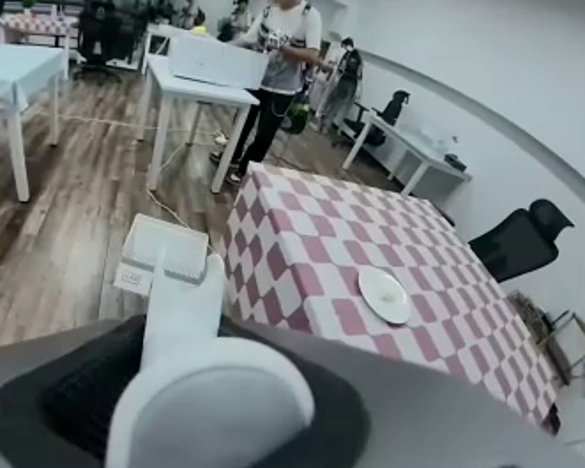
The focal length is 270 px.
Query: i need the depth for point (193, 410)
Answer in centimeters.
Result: 6.6 cm
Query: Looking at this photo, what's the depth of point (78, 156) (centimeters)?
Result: 142.8 cm
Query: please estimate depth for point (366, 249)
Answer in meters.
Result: 0.785 m
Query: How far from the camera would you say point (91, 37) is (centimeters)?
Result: 189.5 cm
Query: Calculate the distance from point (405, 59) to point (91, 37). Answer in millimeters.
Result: 4035 mm
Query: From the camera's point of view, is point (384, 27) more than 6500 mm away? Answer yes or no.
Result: no
